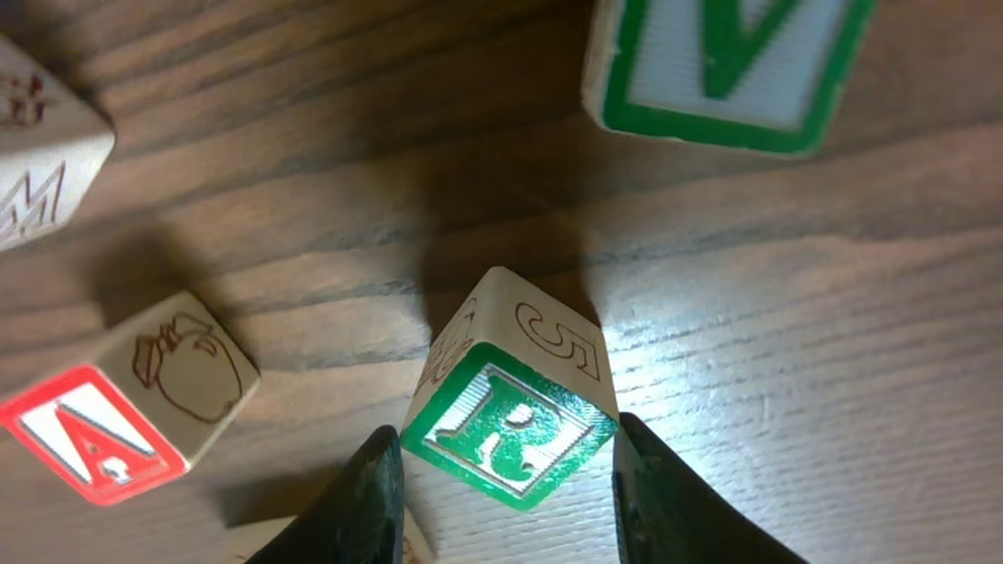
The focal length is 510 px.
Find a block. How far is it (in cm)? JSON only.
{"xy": [119, 420], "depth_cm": 9.8}
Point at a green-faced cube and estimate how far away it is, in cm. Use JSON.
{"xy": [513, 414], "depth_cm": 9.0}
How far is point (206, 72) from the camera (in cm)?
9.8
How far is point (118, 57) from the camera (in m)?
0.098
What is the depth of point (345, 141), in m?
0.102
